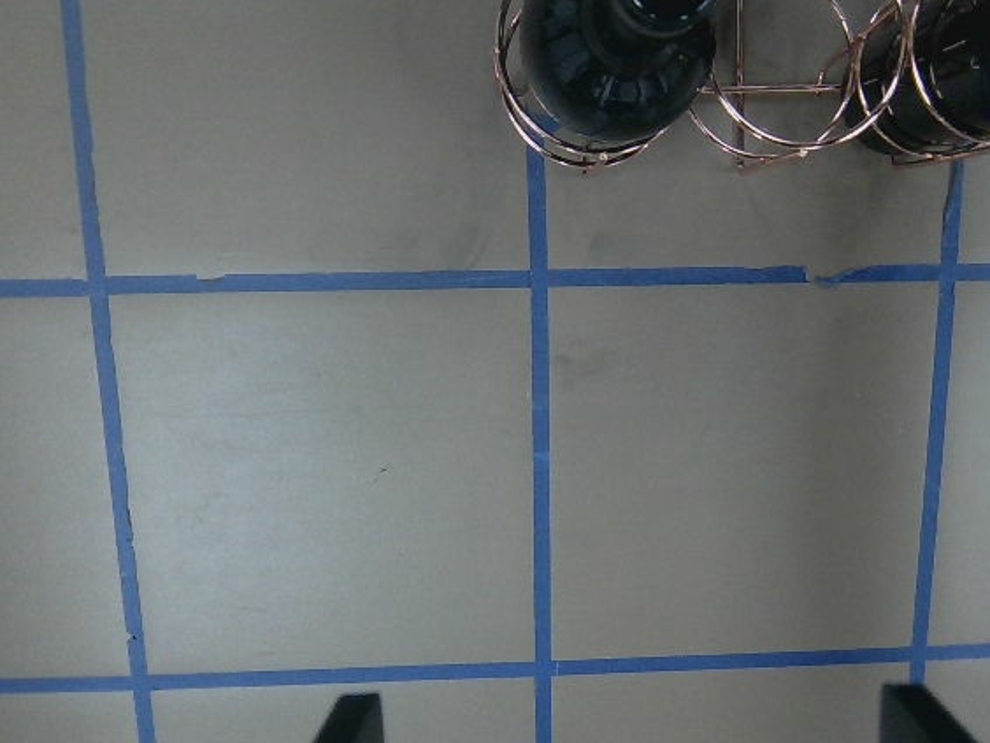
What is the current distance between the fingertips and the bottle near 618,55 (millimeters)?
198
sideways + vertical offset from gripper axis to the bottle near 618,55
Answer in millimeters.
right 5, up 161
